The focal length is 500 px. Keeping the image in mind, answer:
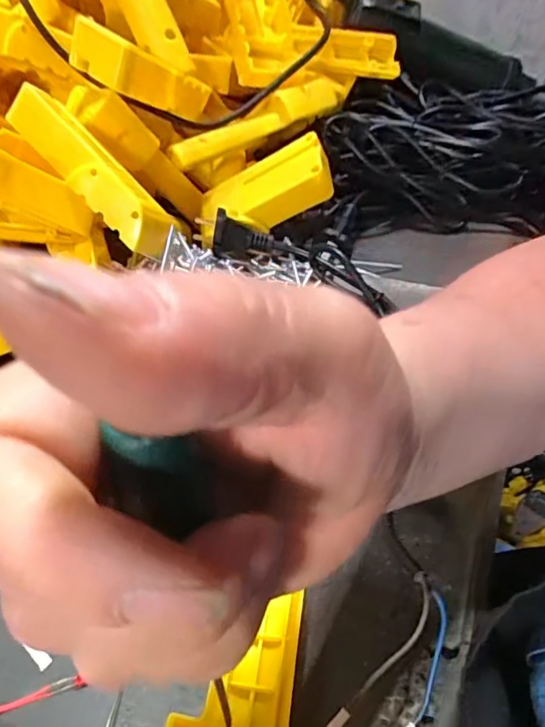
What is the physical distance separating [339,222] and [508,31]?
13.28 inches

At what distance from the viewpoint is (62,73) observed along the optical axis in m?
0.424

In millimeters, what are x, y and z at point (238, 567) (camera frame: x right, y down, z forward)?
(-6, 36, 80)

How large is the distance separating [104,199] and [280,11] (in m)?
0.277

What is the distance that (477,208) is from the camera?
505mm

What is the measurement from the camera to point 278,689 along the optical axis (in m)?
0.176

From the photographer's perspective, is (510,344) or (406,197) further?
(406,197)

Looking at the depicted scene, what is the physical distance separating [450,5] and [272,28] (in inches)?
7.38

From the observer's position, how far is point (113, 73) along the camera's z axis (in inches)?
15.07

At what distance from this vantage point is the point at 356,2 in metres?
0.557

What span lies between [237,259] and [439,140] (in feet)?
0.728

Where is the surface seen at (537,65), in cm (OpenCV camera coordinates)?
(27.8, -29.1, 65.4)

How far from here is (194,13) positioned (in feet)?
1.744

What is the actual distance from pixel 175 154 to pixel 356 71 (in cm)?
19.8

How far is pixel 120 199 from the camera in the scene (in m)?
0.348

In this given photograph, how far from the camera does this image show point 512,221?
0.507 meters

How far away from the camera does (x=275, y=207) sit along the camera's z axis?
430 millimetres

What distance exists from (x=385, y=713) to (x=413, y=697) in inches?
0.55

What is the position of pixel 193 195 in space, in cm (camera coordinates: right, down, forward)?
(-6.9, -12.4, 46.4)
